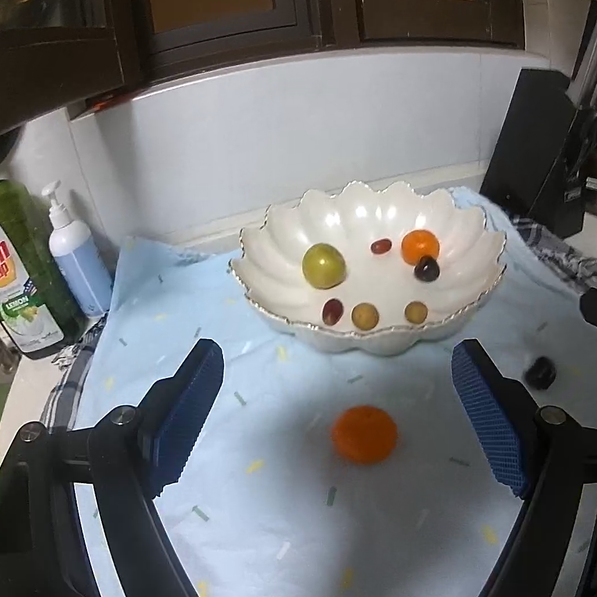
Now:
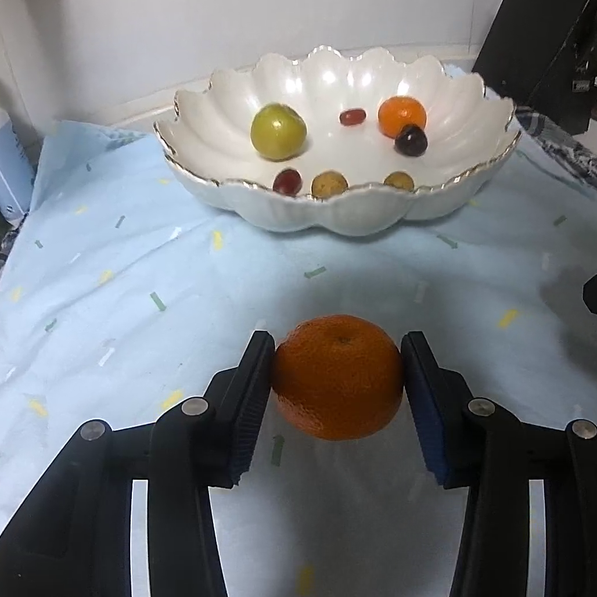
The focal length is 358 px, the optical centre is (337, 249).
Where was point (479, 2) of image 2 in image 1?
[485, 120]
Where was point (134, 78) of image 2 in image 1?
[198, 207]
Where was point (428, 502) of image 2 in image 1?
[430, 528]
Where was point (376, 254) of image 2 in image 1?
[399, 364]
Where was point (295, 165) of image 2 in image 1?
[338, 295]
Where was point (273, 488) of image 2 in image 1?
[328, 520]
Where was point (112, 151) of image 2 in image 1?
[182, 268]
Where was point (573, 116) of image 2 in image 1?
[568, 220]
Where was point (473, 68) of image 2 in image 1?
[481, 185]
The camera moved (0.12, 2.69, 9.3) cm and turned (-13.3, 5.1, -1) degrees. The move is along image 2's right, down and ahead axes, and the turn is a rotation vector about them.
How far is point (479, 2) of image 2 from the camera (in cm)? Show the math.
Match in image 1: (485, 120)
Lens distortion: too large to triangulate
Depth by eye ≈ 39.4 cm
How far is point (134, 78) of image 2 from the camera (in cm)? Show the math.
Match in image 1: (198, 207)
Lens distortion: too large to triangulate
Depth by eye ≈ 30.9 cm
